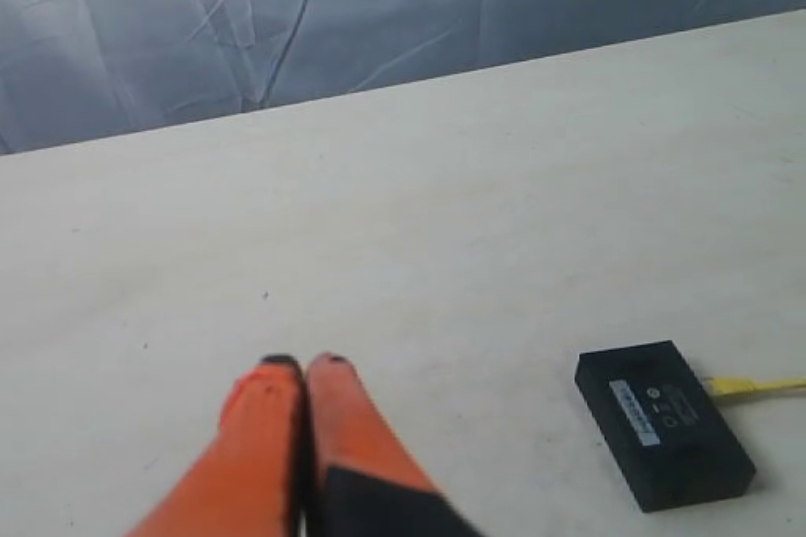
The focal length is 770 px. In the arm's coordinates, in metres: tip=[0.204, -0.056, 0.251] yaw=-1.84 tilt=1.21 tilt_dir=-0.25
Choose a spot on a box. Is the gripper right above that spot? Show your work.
Box: pixel (665, 424)
Spot straight below the gripper: below the picture
Offset right in the picture ~ 0.169 m
Offset up in the picture ~ 0.154 m
Picture right, in the arm's axes = (cos(yaw), sin(yaw)) = (cos(-1.84), sin(-1.84)) = (-0.266, -0.964)
Picture up, in the arm's axes = (-sin(yaw), cos(yaw)) = (0.964, -0.266)
Move = offset right * picture right + offset up * picture up = 0.169 * (-0.266, -0.964) + 0.154 * (0.964, -0.266) = (0.104, -0.204) m
Goal = tip + move = (0.204, -0.056) + (0.104, -0.204) = (0.308, -0.260) m
Length of the move = sqrt(0.104**2 + (-0.204)**2) = 0.229 m
Lined up (within 0.02 m)? 0.229 >= 0.02, so no
